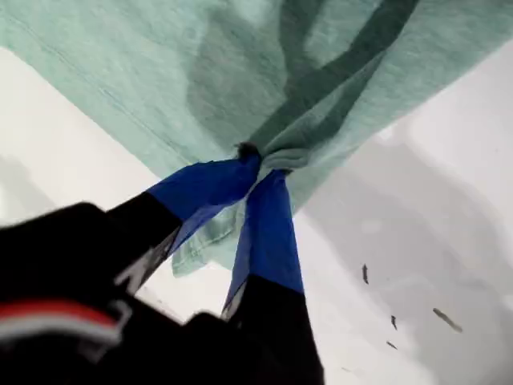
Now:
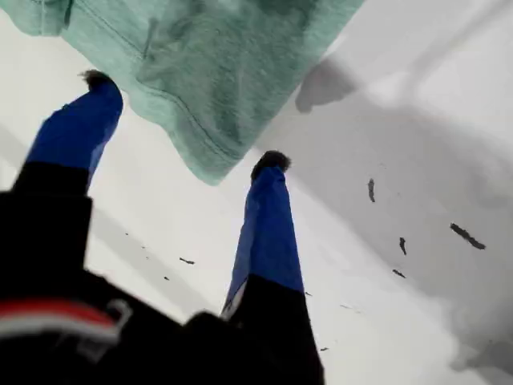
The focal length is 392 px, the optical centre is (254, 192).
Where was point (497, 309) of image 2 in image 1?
[478, 379]
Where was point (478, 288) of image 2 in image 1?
[460, 361]
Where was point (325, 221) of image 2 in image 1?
[326, 297]
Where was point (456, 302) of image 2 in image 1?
[442, 372]
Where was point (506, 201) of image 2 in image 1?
[478, 293]
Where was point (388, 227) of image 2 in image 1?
[380, 306]
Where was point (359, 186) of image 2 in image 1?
[355, 271]
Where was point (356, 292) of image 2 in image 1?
[354, 358]
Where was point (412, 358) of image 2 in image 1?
out of view
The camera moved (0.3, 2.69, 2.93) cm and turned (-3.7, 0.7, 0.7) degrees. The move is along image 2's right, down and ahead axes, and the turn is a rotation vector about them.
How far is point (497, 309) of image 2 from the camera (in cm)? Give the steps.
Same point in image 1: (478, 379)
Lens distortion: small
Without the rotation = (478, 379) rotated by (3.7, -0.7, -0.7) degrees = (468, 345)
Shift in y = 345 - 309 = 36 px
Pixels from centre = 345 - 192 = 153 px
Depth = (focal length × move down - pixels from centre × move ahead) / shift = (392 × 2.69 - 153 × 2.93) / 36 = (1054.48 - 448.29) / 36 = 606.19 / 36 = 16.8 cm
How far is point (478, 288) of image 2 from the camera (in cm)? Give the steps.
Same point in image 1: (460, 361)
Lens distortion: small
Without the rotation = (460, 361) rotated by (3.7, -0.7, -0.7) degrees = (451, 328)
Shift in y = 328 - 288 = 40 px
Pixels from centre = 328 - 192 = 136 px
Depth = (focal length × move down - pixels from centre × move ahead) / shift = (392 × 2.69 - 136 × 2.93) / 40 = (1054.48 - 398.48) / 40 = 656 / 40 = 16.4 cm
